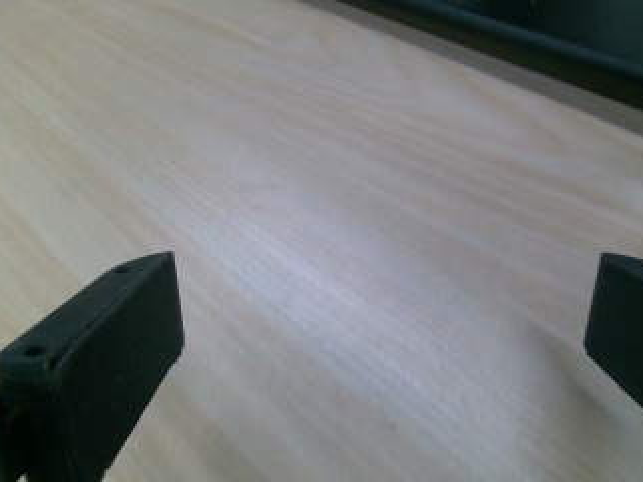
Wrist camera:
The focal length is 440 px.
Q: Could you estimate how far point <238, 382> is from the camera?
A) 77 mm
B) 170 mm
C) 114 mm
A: C
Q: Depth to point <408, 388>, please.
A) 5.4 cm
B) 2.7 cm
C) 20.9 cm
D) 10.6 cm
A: D
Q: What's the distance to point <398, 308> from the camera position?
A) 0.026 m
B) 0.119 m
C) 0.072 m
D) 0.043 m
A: B
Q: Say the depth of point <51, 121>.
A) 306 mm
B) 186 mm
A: B
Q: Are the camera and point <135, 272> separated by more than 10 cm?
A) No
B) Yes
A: A
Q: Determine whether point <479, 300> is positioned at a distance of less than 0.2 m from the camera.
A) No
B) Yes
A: B
